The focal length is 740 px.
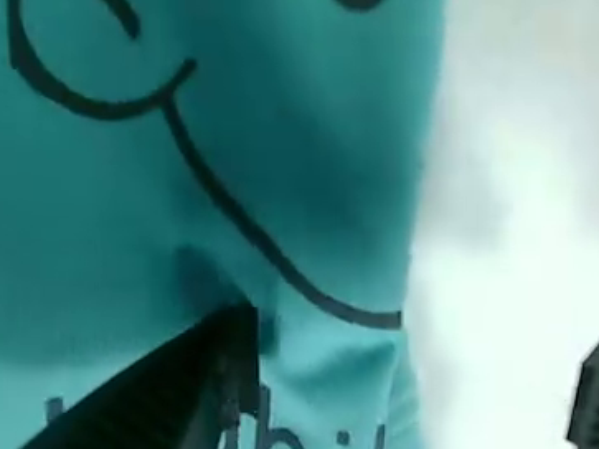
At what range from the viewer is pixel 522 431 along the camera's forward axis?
0.15 m

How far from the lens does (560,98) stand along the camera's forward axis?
0.12 m

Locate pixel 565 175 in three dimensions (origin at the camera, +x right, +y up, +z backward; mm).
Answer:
(45, 8, -128)

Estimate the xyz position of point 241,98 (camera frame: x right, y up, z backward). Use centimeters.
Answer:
(-0.9, 1.9, -11.5)

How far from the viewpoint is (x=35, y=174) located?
119 mm

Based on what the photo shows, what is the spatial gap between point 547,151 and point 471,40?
0.076 ft

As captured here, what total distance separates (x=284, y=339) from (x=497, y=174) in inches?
1.82

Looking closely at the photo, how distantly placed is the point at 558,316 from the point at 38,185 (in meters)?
0.10

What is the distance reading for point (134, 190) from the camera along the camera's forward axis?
0.12 meters

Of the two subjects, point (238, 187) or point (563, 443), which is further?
point (563, 443)

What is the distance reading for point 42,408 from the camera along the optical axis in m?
0.14

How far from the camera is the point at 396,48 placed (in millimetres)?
112

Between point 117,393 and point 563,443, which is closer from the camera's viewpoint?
point 117,393

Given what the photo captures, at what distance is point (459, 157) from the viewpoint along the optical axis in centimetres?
12.7

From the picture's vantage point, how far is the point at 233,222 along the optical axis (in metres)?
0.12

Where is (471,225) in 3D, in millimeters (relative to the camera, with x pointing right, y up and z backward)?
(30, 0, -132)

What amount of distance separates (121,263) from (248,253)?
2.2cm

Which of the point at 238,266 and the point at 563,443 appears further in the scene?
the point at 563,443

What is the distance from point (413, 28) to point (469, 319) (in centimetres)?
5.6

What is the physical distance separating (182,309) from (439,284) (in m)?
0.05

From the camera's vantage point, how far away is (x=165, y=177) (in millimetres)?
121
